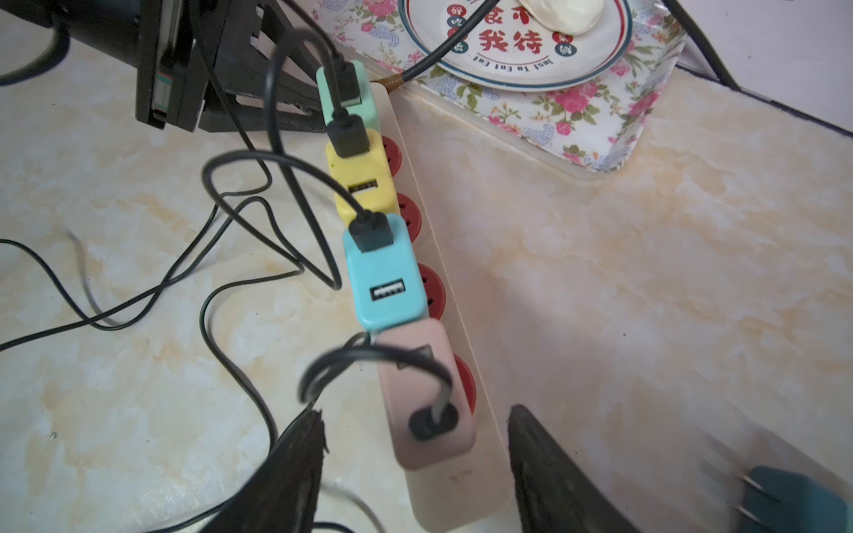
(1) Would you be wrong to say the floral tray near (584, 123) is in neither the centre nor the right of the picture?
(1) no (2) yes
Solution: 2
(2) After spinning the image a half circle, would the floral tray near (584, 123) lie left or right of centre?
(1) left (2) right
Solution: 1
